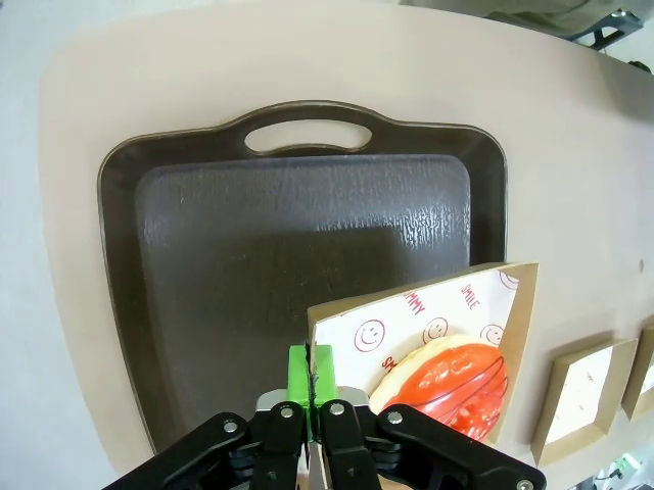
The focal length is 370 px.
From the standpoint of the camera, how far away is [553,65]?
10.76 inches

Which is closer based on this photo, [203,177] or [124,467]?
[203,177]

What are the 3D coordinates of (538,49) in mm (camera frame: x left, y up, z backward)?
(-204, 190, -269)

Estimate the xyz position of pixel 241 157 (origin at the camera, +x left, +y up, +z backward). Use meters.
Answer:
(0.055, 0.066, -0.248)

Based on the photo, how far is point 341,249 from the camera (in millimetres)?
271

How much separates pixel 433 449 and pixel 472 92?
27.7 cm

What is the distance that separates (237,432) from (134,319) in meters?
0.198

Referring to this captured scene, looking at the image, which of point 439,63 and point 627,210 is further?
point 627,210

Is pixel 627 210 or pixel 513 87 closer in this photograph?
pixel 513 87

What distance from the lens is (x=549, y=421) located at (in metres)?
0.315

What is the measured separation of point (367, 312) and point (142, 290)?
0.183 m

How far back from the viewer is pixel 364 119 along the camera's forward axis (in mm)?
229

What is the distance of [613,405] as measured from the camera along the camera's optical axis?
1.104 feet

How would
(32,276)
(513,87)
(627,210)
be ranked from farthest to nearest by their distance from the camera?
1. (627,210)
2. (513,87)
3. (32,276)

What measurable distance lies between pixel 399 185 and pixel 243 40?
0.519 ft

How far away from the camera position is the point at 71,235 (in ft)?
0.788

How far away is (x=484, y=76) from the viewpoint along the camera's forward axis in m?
0.266

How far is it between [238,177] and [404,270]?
141mm

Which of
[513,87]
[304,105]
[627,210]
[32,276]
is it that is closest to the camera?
[304,105]

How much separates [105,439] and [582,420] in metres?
0.543

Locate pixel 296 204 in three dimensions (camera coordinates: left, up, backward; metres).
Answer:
(0.017, 0.034, -0.260)

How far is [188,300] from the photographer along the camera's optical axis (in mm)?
261

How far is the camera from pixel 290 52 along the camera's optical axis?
24.2 centimetres
